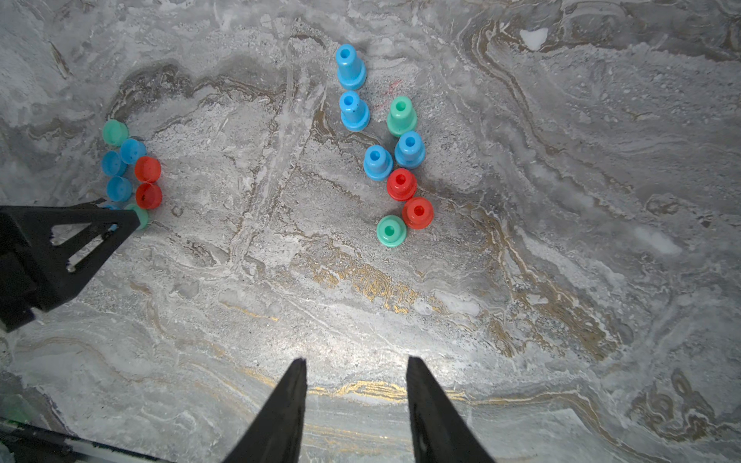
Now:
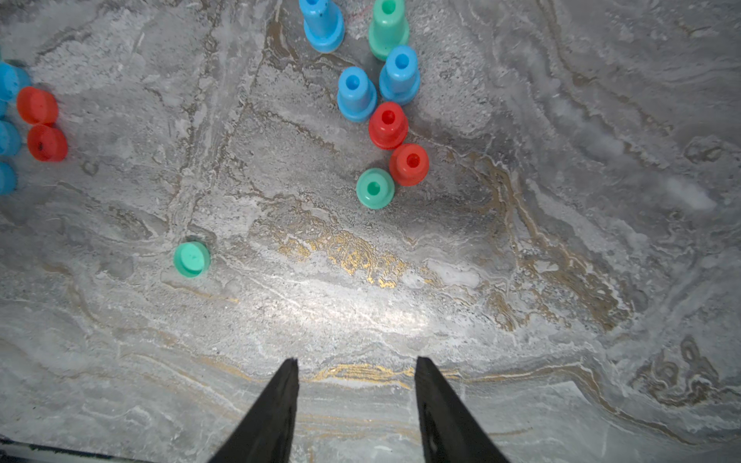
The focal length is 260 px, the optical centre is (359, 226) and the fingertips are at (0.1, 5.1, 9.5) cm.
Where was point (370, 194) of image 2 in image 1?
[387, 235]
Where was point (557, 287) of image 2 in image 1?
[549, 318]
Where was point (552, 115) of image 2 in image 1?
[531, 176]
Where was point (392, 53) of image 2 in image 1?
[403, 136]
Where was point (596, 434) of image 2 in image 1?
out of view
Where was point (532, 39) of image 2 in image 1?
[511, 122]
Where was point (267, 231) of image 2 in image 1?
[305, 262]
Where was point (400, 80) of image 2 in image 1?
[409, 154]
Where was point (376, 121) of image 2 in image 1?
[391, 181]
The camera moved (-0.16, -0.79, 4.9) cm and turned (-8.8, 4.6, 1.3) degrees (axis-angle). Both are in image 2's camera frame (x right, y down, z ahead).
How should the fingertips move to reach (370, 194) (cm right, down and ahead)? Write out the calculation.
In image 1: (387, 235)
Lens distortion: small
Corrected for the turn = (387, 235) rotated by (8.8, -4.6, -1.3) degrees = (366, 195)
Parallax in x = 366 - 370 = -4 px, too small to triangulate
Estimated depth ≈ 15.6 cm
Right of the camera = (x - centre x) × depth / focal length = (370 - 359) × 15.6 / 260 = 0.7 cm
Down from the camera = (y - centre y) × depth / focal length = (194 - 226) × 15.6 / 260 = -1.9 cm
Offset = (right, down, depth) - fingertips = (0.7, -1.9, 15.6) - (0.1, 5.1, 9.5) = (0.6, -7.0, 6.1) cm
Would closing now pinch that exact spot? no
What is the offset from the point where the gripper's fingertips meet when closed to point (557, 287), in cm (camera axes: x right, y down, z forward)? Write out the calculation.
In image 1: (549, 318)
Lens distortion: small
Corrected for the turn = (549, 318) rotated by (8.8, -4.6, -1.3) degrees = (514, 268)
Parallax in x = 514 - 557 = -43 px
Pixels from centre = 514 - 359 = 155 px
Depth = (focal length × move right - pixels from centre × move ahead) / parallax = (260 × (-0.16) - 155 × 4.9) / (-43) = (-41.6 - 759.5) / (-43) = -801.1 / (-43) = 18.6 cm
Right of the camera ≈ 14.2 cm
Down from the camera ≈ 4.1 cm
Offset = (right, down, depth) - fingertips = (14.2, 4.1, 18.6) - (0.1, 5.1, 9.5) = (14.1, -1.0, 9.1) cm
Would closing now pinch that exact spot? no
